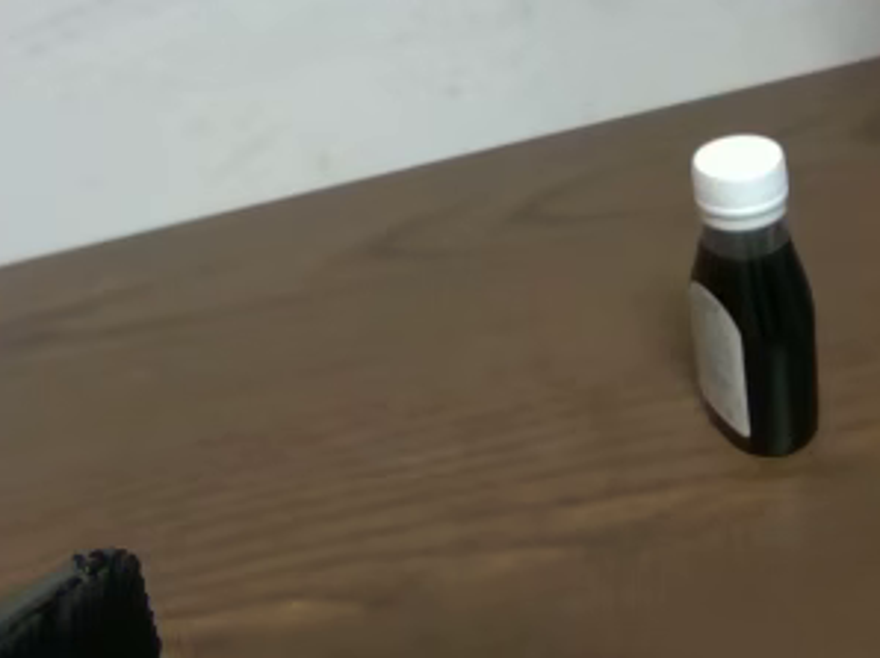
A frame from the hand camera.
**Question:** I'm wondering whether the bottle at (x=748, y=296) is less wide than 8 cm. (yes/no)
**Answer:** yes

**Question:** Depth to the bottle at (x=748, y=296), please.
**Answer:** 31.4 cm

